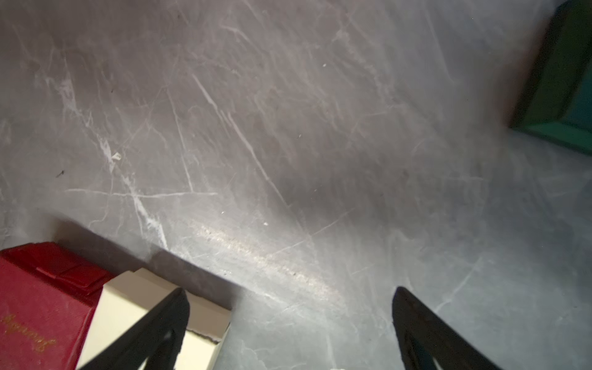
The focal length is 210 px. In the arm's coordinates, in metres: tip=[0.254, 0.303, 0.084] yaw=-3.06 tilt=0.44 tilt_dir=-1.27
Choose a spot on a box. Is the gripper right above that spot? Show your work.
Box: at (134, 292)
Going straight down, the gripper lands at: (299, 246)
Offset right in the image ≈ -0.115 m
Offset up in the image ≈ -0.026 m
Image right, in the arm's axes = (cos(yaw), sin(yaw)) = (cos(-3.06), sin(-3.06)) = (-0.997, -0.082)
Image up, in the arm's axes = (-sin(yaw), cos(yaw)) = (0.082, -0.997)
Move = offset right · image right + offset up · image up = -0.115 · (-0.997, -0.082) + (-0.026) · (0.082, -0.997) = (0.113, 0.035) m
Target = tip + move = (0.254, 0.303) + (0.113, 0.035) = (0.367, 0.338) m
Length of the move = √(0.113² + 0.035²) = 0.118 m
Lined up (within 0.02 m)? 0.118 ≥ 0.02, so no
